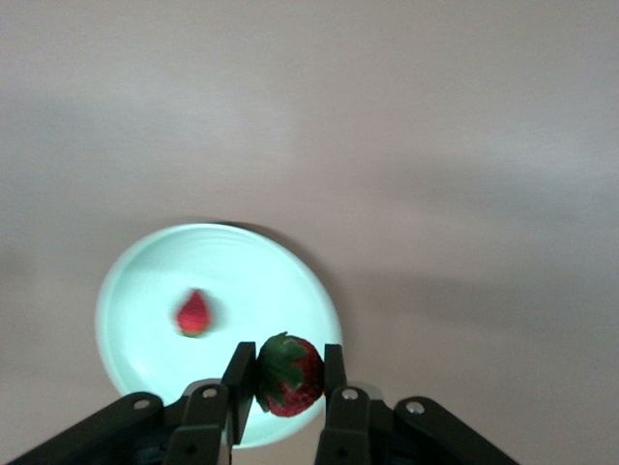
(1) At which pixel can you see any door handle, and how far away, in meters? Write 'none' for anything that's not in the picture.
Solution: none
(2) Along the viewing direction, how far away is pixel [40, 232], in meters? Round it.
Solution: 0.32m
(3) Where in the image can you see a strawberry? Write 'none' for anything that's not in the picture.
Solution: [291, 376]
(4) I need the actual distance from pixel [297, 167] to pixel [100, 142], not the on-screen one. [meters] Round it.
Solution: 0.16m
